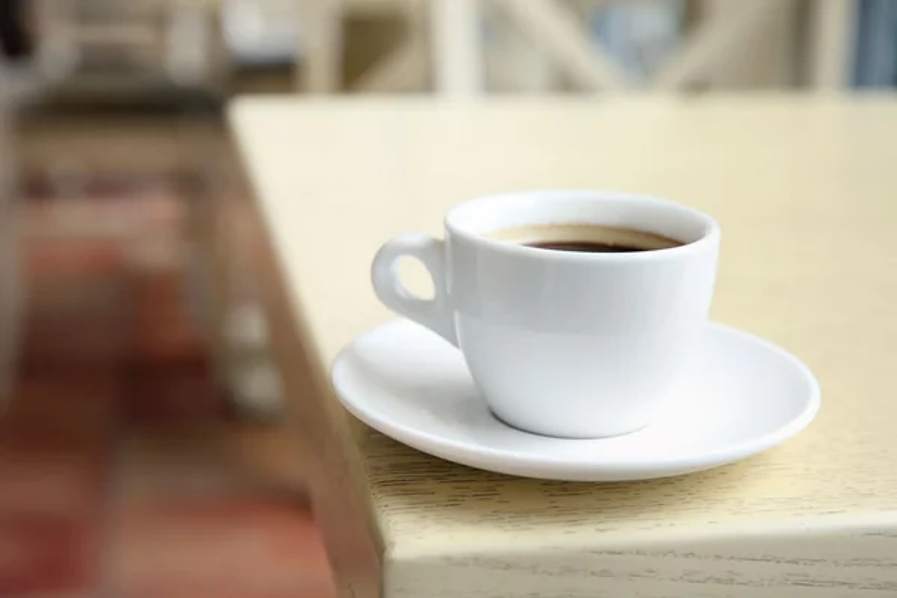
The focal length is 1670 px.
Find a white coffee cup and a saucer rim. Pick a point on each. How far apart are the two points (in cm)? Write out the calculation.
White coffee cup: pixel (564, 305), depth: about 49.0 cm
Saucer rim: pixel (582, 467), depth: about 46.3 cm
Offset across the image: about 4.5 cm
Depth offset = 49.0 - 46.3 = 2.7 cm
Total distance = sqrt(offset across the image^2 + depth offset^2) = sqrt(4.5^2 + 2.7^2) = 5.2 cm
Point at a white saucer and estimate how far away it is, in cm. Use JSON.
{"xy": [677, 441], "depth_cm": 50.1}
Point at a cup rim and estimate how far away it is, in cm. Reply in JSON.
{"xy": [579, 254], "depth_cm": 48.6}
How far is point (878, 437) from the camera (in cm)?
53.2
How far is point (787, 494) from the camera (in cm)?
48.6
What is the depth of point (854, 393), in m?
0.574
